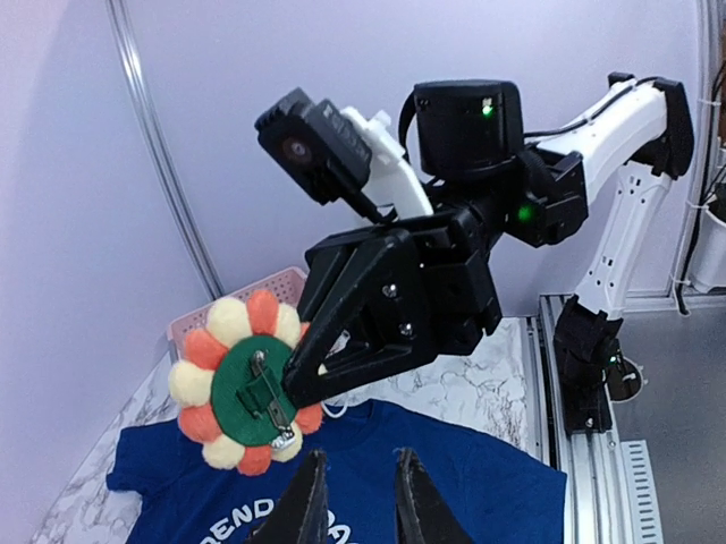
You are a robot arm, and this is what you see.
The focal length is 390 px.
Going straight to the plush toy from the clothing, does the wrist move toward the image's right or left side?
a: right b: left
b
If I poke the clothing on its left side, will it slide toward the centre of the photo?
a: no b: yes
a
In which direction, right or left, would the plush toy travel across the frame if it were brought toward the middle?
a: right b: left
a
